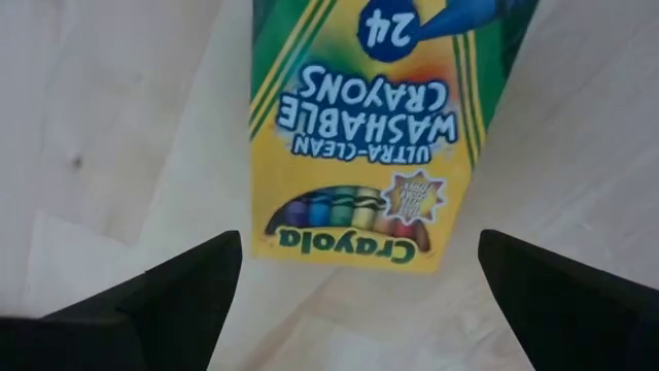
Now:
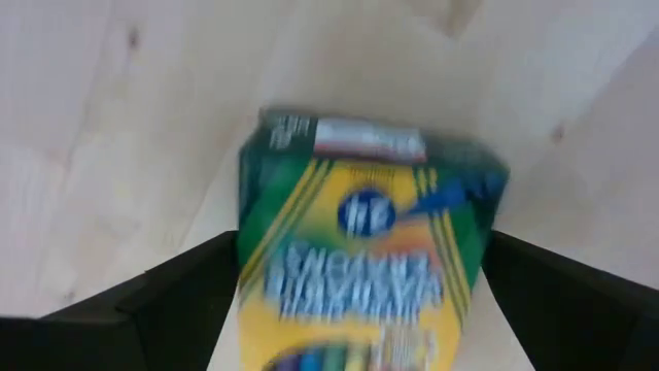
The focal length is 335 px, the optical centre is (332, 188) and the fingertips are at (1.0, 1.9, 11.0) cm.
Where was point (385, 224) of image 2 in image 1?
[407, 46]
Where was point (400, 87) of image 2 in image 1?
out of view
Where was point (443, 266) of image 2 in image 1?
[460, 102]
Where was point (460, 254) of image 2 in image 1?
[480, 87]
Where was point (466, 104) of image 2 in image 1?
out of view
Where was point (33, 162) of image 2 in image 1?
out of view
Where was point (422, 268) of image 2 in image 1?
[439, 104]
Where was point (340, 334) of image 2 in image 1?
[350, 181]
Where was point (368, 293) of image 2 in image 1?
[381, 133]
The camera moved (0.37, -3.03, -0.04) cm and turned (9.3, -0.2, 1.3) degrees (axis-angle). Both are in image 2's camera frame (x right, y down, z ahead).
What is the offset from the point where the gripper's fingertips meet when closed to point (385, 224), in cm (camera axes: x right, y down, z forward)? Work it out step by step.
Same point in image 1: (407, 46)
Lens distortion: small
Without the rotation = (407, 46) rotated by (-9.3, 0.2, -1.3) degrees = (402, 105)
Shift in y = 105 - 224 = -119 px
Pixels from centre = 105 - 188 = -83 px
Depth = (focal length * move down - pixels from centre * move ahead) / shift = (335 * (-3.03) - (-83) * (-0.04)) / (-119) = (-1015.05 - 3.32) / (-119) = -1018.37 / (-119) = 8.6 cm
Right of the camera = (x - centre x) * depth / focal length = (385 - 332) * 8.6 / 335 = 1.4 cm
Down from the camera = (y - centre y) * depth / focal length = (224 - 188) * 8.6 / 335 = 0.9 cm
Offset = (right, down, depth) - fingertips = (1.4, 0.9, 8.6) - (1.0, 1.9, 11.0) = (0.4, -1.0, -2.4) cm
Between the fingers? maybe
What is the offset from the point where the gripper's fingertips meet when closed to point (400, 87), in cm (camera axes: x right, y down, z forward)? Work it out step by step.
Same point in image 1: out of view, so can't triangulate
Depth by eye ~ 10.1 cm
Right of the camera = (x - centre x) * depth / focal length = (400 - 332) * 10.1 / 335 = 2.1 cm
Down from the camera = (y - centre y) * depth / focal length = (87 - 188) * 10.1 / 335 = -3.0 cm
Offset = (right, down, depth) - fingertips = (2.1, -3.0, 10.1) - (1.0, 1.9, 11.0) = (1.1, -4.9, -0.9) cm
Between the fingers? no
